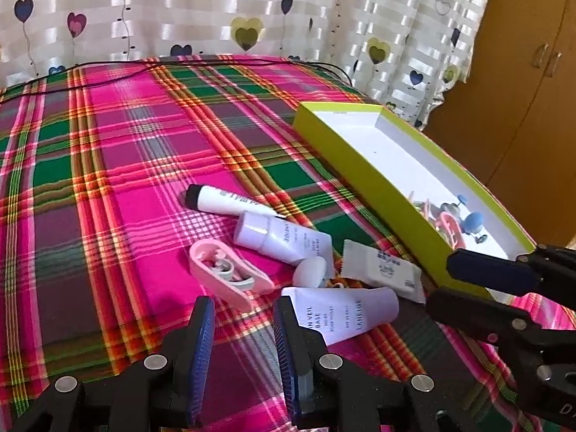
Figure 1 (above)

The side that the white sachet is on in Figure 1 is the right.
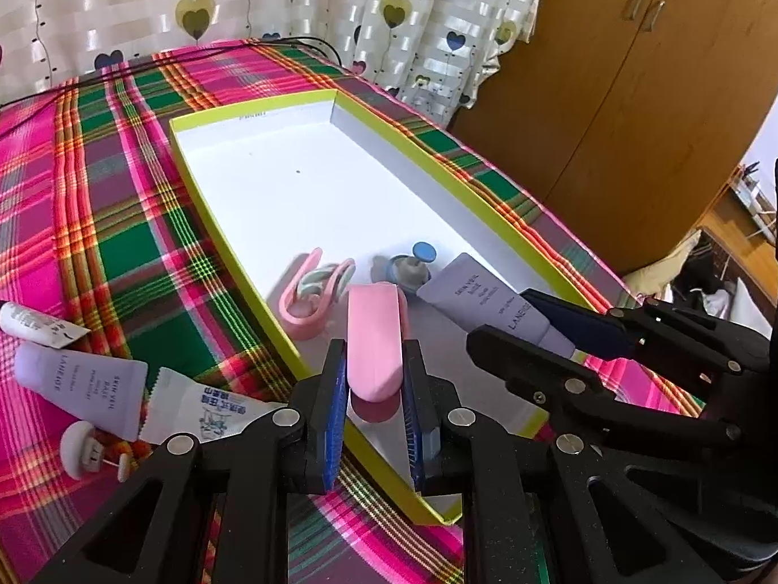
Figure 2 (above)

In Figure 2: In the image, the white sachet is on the left.
